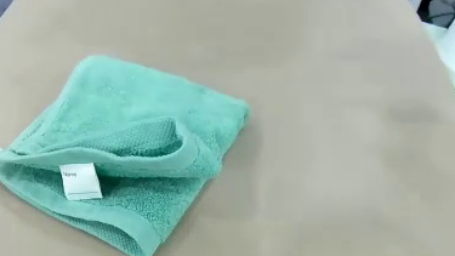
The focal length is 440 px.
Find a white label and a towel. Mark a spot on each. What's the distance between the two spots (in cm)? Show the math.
White label: pixel (80, 181), depth ≈ 34.5 cm
Towel: pixel (120, 148), depth ≈ 37.0 cm
Gap in the image plane ≈ 4.0 cm
Depth gap = 37.0 - 34.5 = 2.5 cm
Straight-line distance = √(gap in the image plane² + depth gap²) = √(4.0² + 2.5²) = 4.7 cm
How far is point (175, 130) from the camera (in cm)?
35.8
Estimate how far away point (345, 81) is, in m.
0.475
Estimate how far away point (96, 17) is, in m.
0.523
